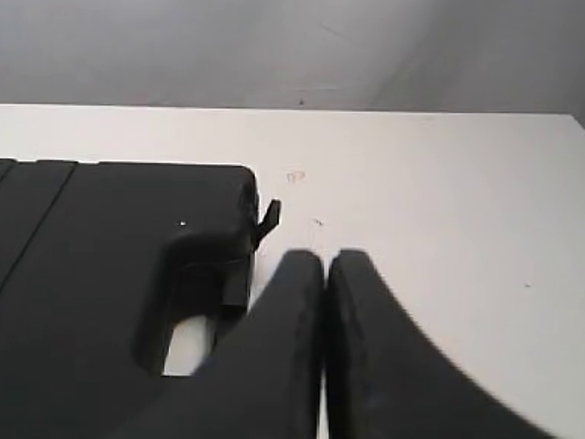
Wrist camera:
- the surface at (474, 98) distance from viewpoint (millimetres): 1029
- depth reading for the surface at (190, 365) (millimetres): 416
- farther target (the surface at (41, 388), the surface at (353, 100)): surface at (353, 100)
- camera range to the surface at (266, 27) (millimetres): 957
